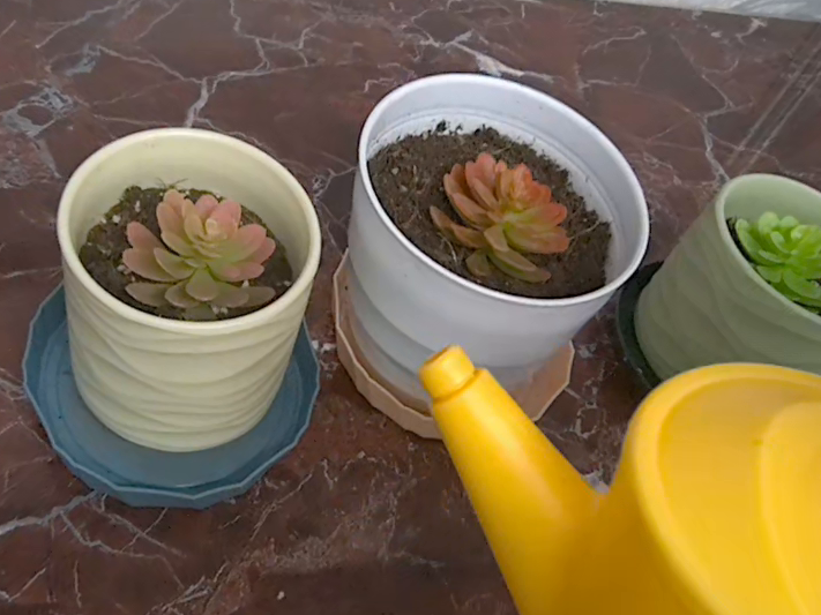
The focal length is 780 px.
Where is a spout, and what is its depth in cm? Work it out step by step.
Pixel: (537, 500)
Edge pixels: (473, 504), (568, 462)
Span in pixels = √((568 - 473)² + (504 - 462)²) = 104 px
Actual span ≈ 2.9 cm
Depth = focal length × actual span / span in pixels = 780 × 2.9 / 104 = 21.8 cm
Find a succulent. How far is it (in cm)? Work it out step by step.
Pixel: (198, 263)
Edge pixels: (129, 244), (264, 264)
Span in pixels = √((264 - 129)² + (264 - 244)²) = 136 px
Actual span ≈ 5.6 cm
Depth = focal length × actual span / span in pixels = 780 × 5.6 / 136 = 32.1 cm
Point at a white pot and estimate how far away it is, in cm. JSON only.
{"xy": [174, 379], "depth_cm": 30.5}
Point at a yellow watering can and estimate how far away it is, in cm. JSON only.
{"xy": [806, 571], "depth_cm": 15.8}
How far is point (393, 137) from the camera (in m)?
0.374
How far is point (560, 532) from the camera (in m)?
0.214
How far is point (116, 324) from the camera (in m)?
0.285
